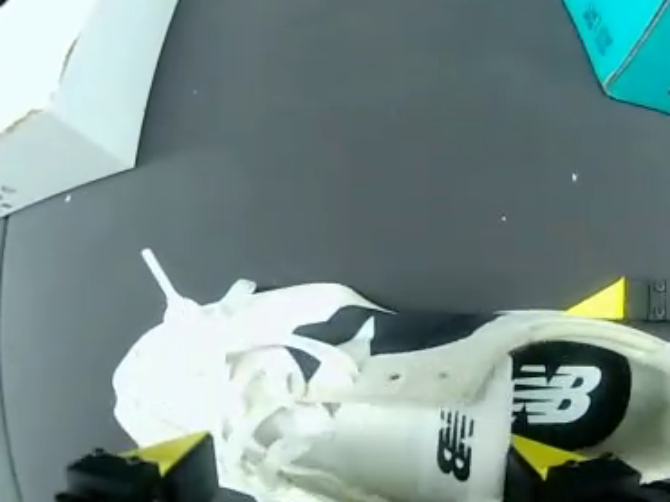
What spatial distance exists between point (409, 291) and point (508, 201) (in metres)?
0.082

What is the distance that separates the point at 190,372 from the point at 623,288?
0.670 ft

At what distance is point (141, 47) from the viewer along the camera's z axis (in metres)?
0.262

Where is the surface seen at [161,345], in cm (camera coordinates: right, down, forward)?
(-8.4, 4.3, 16.6)

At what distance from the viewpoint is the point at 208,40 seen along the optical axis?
11.21 inches

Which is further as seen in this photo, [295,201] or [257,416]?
[295,201]

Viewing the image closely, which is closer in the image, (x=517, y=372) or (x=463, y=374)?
(x=463, y=374)

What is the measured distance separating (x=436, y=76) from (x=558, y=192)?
11.2 cm

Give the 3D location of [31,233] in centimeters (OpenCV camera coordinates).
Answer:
(-29.3, -2.9, 28.2)

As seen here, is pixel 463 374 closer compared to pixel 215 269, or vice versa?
pixel 463 374

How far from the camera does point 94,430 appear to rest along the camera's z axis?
228 mm

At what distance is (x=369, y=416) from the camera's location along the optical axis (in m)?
0.108

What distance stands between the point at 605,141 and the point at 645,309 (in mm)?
137

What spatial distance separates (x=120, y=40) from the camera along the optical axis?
9.12 inches

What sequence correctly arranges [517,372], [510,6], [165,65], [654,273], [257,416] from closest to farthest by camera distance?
[257,416]
[517,372]
[654,273]
[510,6]
[165,65]

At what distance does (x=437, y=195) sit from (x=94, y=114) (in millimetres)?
235

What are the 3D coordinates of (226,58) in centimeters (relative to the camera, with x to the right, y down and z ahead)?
(-8.8, -15.9, 27.4)

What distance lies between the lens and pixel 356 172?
0.231 m

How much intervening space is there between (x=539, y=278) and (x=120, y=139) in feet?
0.987

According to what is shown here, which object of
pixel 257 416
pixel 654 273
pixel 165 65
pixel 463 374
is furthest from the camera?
pixel 165 65

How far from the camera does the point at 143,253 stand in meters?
0.247

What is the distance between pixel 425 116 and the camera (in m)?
0.232

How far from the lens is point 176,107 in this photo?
0.892 feet
